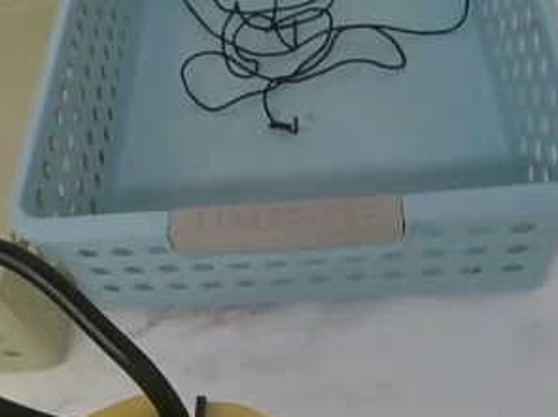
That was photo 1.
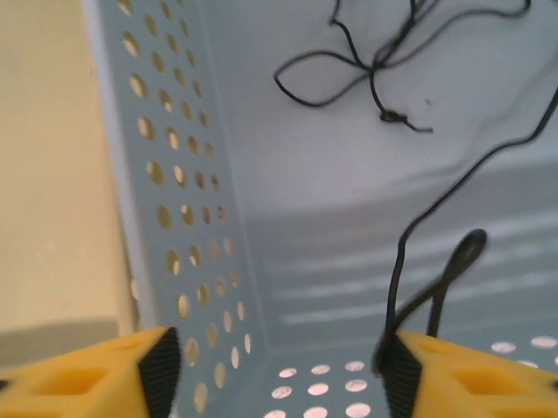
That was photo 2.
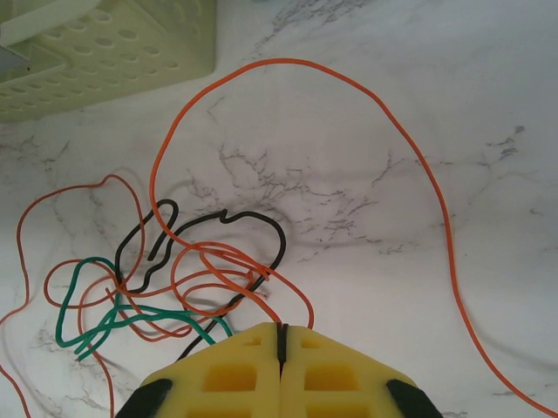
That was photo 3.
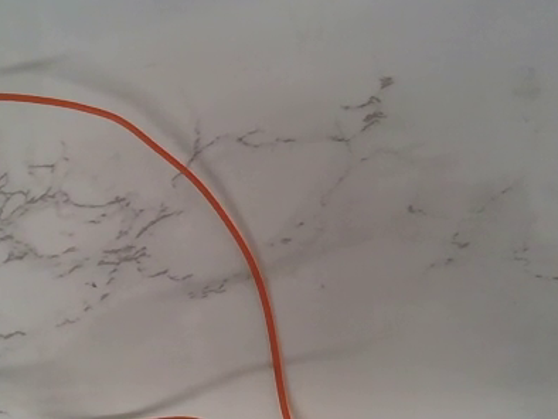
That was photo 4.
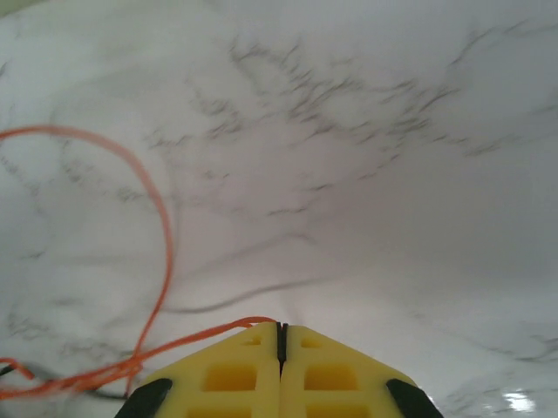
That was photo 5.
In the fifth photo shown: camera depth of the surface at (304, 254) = 14 cm
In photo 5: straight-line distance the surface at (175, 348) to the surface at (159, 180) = 8 cm
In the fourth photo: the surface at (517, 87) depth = 15 cm
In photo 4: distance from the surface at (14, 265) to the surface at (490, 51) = 15 cm
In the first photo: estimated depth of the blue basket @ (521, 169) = 34 cm
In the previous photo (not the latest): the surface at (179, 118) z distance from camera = 16 cm
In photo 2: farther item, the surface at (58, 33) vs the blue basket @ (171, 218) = The surface at (58, 33)
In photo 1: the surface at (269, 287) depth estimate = 32 cm
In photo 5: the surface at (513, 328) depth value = 12 cm
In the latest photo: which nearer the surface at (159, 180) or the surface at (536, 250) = The surface at (536, 250)
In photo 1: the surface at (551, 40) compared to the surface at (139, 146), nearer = The surface at (551, 40)
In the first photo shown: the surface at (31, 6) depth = 48 cm
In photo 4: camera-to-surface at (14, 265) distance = 16 cm
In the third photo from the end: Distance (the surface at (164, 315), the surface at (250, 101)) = 13 cm
